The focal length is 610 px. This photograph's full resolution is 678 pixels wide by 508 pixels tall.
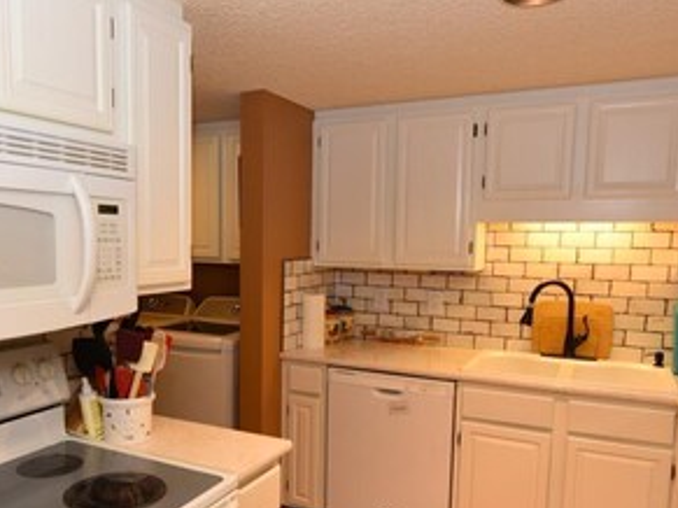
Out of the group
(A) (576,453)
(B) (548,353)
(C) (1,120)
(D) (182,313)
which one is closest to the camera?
(C) (1,120)

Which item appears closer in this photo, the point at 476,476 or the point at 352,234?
the point at 476,476

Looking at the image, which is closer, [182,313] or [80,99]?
[80,99]

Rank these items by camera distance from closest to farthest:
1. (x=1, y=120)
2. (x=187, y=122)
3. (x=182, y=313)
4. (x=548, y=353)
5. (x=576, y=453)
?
(x=1, y=120)
(x=187, y=122)
(x=576, y=453)
(x=548, y=353)
(x=182, y=313)

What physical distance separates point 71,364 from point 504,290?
217 centimetres

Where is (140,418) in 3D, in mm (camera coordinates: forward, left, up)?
(1684, 575, -475)

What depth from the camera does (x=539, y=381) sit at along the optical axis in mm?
2622

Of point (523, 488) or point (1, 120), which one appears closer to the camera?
point (1, 120)

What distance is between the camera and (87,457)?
1554 mm

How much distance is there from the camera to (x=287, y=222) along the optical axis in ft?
10.0

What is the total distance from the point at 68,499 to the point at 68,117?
0.89 meters

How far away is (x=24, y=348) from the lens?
1638 mm

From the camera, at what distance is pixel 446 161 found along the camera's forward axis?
10.0 feet

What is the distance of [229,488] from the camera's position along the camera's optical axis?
1.45 m

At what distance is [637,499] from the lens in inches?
97.6

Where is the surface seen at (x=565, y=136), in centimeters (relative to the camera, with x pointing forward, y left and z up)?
(286, -96, 50)

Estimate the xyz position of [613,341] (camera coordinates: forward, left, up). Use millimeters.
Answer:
(3050, -1285, -431)

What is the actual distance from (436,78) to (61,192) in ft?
5.86

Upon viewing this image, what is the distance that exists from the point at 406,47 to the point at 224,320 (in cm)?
190

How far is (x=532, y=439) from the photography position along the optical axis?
2629 millimetres

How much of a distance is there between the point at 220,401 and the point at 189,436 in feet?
4.07

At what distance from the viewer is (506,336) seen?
3237 mm

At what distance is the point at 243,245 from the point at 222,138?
2.48 feet
